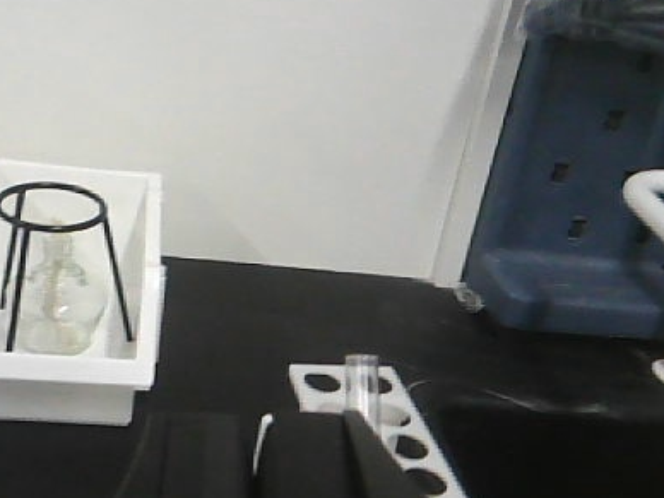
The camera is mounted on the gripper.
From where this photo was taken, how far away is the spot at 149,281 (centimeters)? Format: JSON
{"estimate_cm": 57.2}

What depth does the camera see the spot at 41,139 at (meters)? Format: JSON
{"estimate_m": 0.766}

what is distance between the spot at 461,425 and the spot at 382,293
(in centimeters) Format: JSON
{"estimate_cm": 17.9}

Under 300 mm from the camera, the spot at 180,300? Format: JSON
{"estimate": false}

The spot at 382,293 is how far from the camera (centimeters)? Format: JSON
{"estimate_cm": 84.8}

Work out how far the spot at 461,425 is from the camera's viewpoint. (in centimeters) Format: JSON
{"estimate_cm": 71.1}

